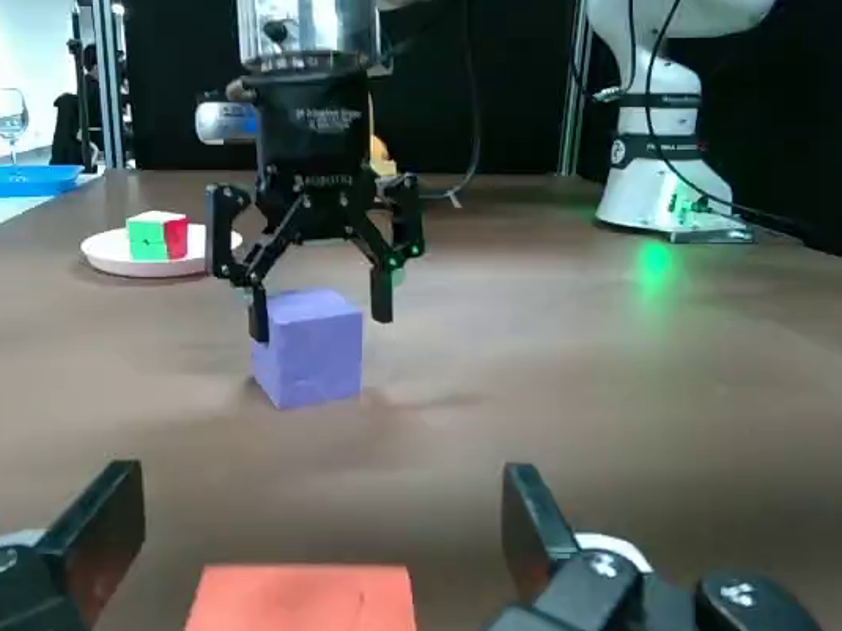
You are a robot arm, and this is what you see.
Would an on-camera flash light the purple block at (309, 365) less strongly than the orange block at (246, 603)?
yes
Is it false that the orange block at (246, 603) sits right of the photo's centre?
yes
Scanning upward from the bottom edge of the image, which of the purple block at (309, 365) or the orange block at (246, 603) do you hit first?
the orange block
If the camera fired its flash, would the orange block at (246, 603) catch more of that light than the purple block at (309, 365)?
yes
